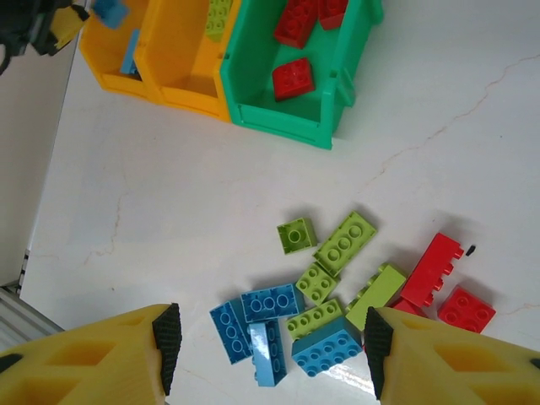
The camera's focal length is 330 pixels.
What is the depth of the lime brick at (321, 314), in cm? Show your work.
True size ≈ 6.2 cm
Endpoints: (288, 331), (340, 306)
Apparent size = √((340 - 288)² + (331 - 306)²) = 58 px
Distance = focal length × true size / apparent size = 330 × 6.2 / 58 = 35.3 cm
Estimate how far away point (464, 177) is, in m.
0.298
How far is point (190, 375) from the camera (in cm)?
41.6
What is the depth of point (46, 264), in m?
0.562
